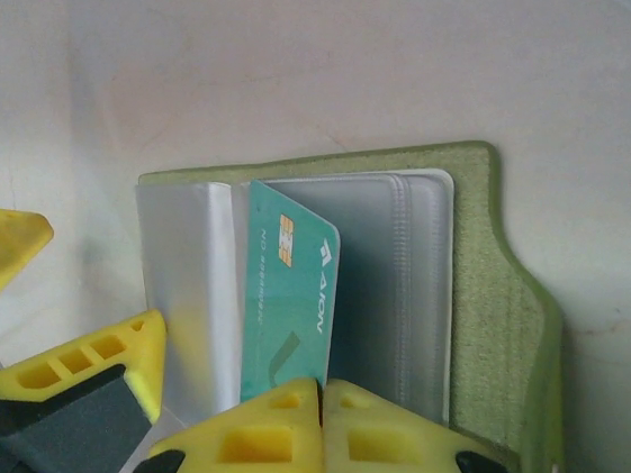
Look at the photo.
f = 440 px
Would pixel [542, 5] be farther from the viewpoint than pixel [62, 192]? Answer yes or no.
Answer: no
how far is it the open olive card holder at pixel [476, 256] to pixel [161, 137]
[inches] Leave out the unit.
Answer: 5.6
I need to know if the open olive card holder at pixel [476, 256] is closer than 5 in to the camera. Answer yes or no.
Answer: yes
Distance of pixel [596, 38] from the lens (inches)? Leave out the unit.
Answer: 2.9
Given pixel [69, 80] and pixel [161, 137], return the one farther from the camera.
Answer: pixel [69, 80]
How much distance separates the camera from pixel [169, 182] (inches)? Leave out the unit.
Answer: 7.0
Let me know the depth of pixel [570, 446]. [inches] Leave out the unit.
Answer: 3.2
